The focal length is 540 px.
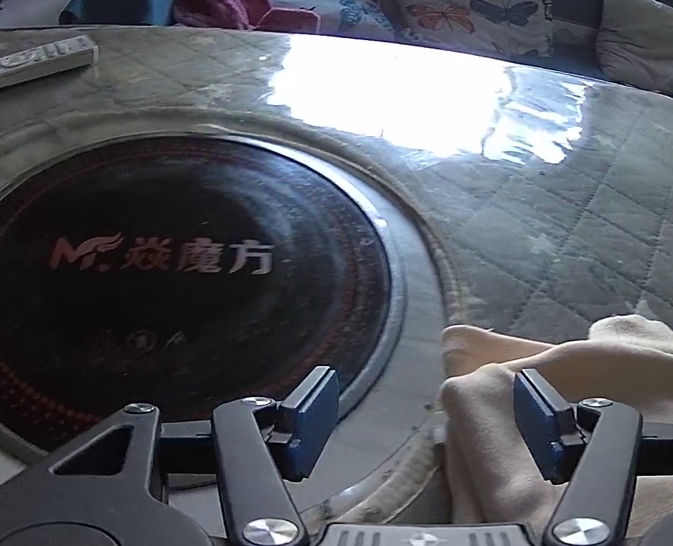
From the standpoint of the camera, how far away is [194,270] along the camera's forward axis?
241 millimetres

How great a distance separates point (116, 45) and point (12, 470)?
1.303ft

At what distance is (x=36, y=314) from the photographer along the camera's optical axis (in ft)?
0.68

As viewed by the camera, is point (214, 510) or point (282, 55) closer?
point (214, 510)

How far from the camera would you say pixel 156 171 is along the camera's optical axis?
11.58 inches

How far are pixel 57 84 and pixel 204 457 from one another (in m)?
0.37

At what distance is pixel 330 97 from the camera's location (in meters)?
0.39

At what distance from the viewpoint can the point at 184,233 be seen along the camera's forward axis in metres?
0.26

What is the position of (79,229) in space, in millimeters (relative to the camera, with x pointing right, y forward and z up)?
(-133, 251, 21)

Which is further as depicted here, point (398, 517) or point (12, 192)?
point (12, 192)

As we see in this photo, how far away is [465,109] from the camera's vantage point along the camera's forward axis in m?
0.42

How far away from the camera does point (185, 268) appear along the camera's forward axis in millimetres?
242

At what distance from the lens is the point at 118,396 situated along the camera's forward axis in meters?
0.19

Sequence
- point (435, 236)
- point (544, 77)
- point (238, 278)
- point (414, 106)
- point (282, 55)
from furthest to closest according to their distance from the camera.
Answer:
1. point (544, 77)
2. point (282, 55)
3. point (414, 106)
4. point (435, 236)
5. point (238, 278)

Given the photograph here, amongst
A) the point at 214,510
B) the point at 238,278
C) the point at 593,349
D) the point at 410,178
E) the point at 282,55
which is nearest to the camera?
the point at 214,510

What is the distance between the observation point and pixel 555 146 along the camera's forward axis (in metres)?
0.39

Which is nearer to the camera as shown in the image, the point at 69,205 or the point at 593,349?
the point at 593,349

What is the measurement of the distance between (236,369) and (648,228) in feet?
0.94

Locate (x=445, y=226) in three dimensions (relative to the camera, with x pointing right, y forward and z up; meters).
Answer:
(0.060, 0.288, 0.026)

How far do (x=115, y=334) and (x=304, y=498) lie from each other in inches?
4.04

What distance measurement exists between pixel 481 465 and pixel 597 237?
200 mm

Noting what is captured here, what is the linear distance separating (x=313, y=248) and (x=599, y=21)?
209.7 centimetres

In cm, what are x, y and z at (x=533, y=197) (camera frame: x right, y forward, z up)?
(12.7, 32.7, 4.9)
